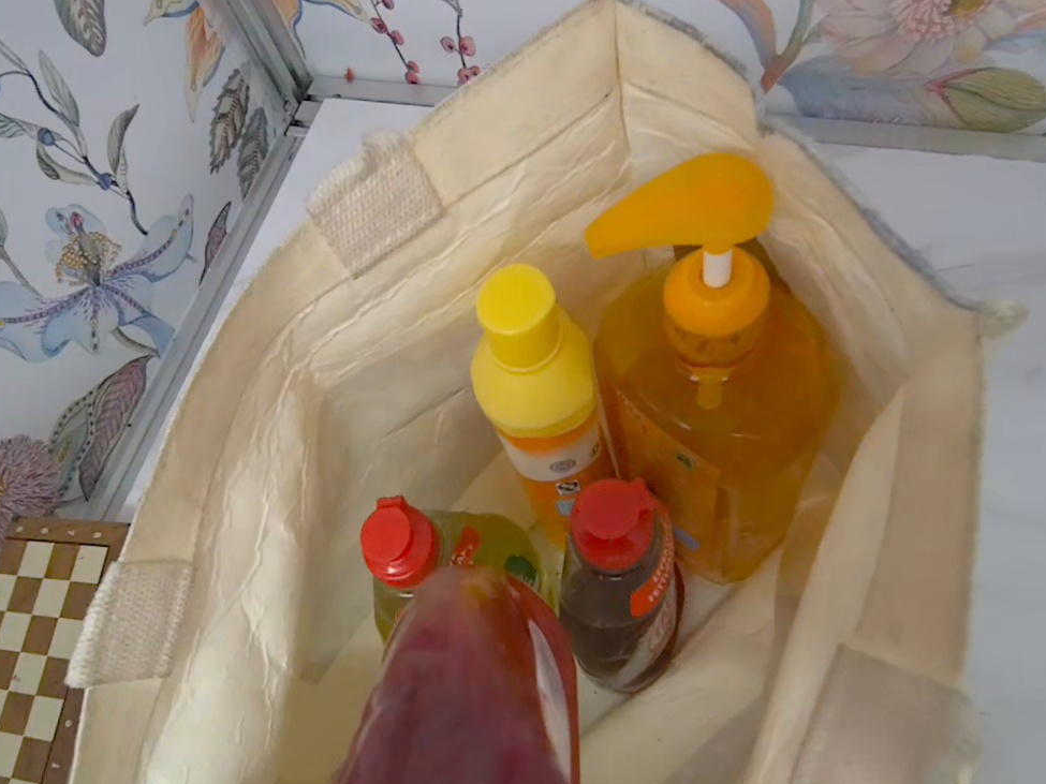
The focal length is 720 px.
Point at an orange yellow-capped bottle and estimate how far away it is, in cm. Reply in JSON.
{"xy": [529, 368], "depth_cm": 26.6}
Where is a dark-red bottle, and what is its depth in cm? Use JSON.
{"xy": [622, 582], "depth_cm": 27.2}
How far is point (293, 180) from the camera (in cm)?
64.9
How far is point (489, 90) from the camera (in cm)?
22.9
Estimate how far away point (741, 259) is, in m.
0.242
